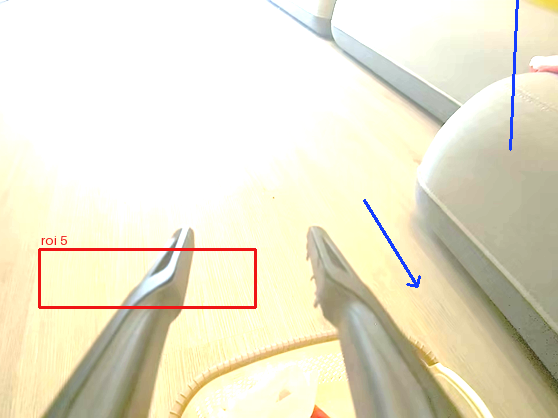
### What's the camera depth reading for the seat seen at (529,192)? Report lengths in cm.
Estimated at 42.1 cm.

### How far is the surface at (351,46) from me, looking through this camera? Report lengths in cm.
It's 133.1 cm away.

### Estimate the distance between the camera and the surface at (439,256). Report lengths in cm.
Maybe 62.6 cm.

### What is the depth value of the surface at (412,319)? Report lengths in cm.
Close to 52.0 cm.

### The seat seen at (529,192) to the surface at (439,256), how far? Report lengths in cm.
Straight line: 24.1 cm.

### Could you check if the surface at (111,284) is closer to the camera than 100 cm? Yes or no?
Yes.

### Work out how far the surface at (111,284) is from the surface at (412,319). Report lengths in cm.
I'd say 53.4 cm.

